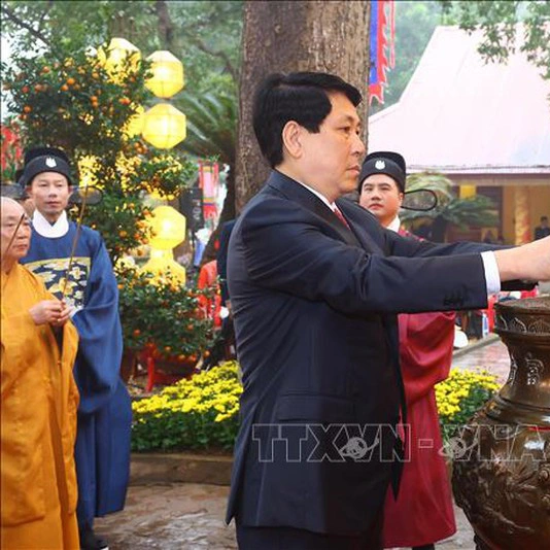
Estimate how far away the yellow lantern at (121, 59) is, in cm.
652.7
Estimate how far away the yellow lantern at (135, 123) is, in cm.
688.7
